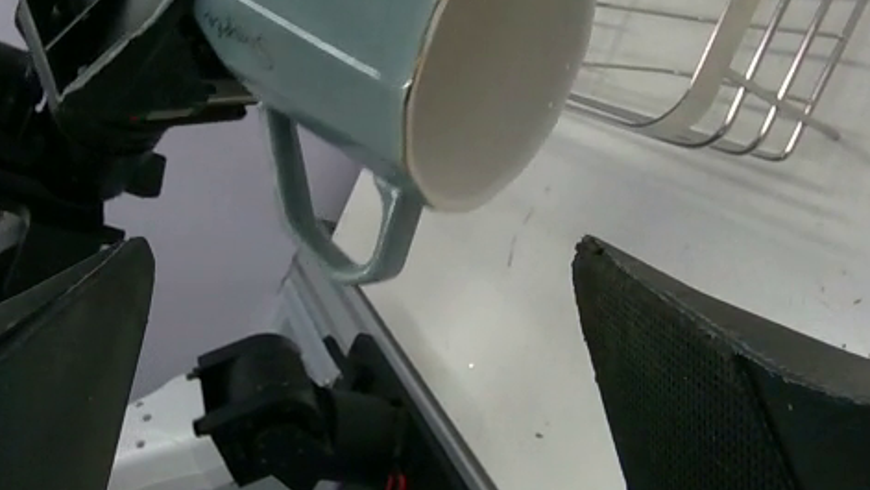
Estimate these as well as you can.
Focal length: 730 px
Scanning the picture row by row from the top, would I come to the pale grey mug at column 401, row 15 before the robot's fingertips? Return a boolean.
true

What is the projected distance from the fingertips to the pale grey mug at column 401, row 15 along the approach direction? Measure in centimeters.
approximately 4.1 cm

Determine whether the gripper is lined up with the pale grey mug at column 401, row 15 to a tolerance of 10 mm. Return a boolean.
false

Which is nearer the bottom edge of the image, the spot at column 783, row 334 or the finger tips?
the spot at column 783, row 334

